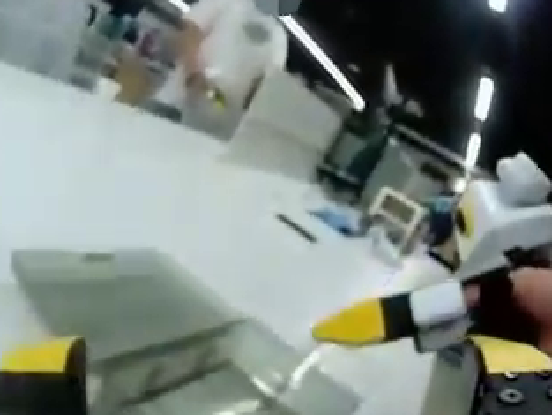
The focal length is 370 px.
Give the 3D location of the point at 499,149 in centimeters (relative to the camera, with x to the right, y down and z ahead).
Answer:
(354.8, -86.6, 512.0)

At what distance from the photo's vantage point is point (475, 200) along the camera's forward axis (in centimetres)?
24.8

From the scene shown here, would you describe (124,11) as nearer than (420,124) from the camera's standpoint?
Yes

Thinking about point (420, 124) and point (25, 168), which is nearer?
point (25, 168)

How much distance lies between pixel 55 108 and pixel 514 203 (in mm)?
834

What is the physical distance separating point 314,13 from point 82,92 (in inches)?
171.91

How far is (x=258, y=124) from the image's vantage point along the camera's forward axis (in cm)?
130.0

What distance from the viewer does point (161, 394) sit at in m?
0.232

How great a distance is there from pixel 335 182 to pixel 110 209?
5.968 ft

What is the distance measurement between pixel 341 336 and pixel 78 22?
1239 millimetres

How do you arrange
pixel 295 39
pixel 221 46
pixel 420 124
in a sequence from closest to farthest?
pixel 221 46 → pixel 295 39 → pixel 420 124

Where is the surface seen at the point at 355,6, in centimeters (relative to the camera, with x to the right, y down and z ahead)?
(98.5, -244.5, 404.7)

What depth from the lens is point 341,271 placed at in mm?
756

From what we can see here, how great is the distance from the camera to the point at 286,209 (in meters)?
1.030

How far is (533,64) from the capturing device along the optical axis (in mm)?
3027

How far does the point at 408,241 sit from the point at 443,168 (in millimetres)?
4360

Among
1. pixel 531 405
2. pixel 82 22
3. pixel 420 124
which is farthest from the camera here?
pixel 420 124

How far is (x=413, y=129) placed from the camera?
5.142 meters

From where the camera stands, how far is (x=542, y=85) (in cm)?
323.0

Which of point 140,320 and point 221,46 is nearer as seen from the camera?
point 140,320

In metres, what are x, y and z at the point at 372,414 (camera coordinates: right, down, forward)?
(0.098, 0.211, 0.331)

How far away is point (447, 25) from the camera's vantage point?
340.9 cm

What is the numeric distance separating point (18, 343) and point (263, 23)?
1682 mm
